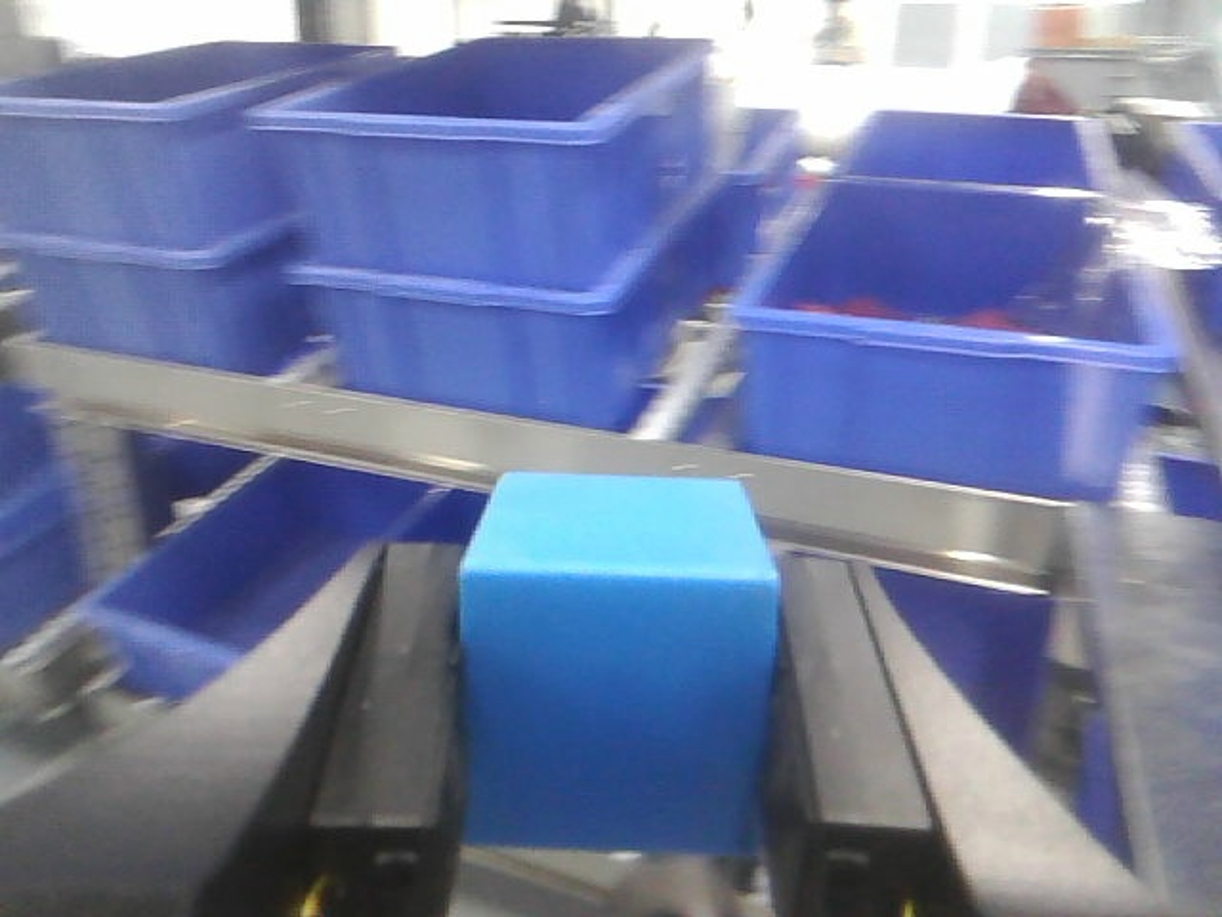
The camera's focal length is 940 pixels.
Which is nearer in depth, the blue block @ (621, 593) or the big blue bin @ (930, 400)?
blue block

Width of the blue block @ (621, 593) please. Use inches. Number only.
1.3

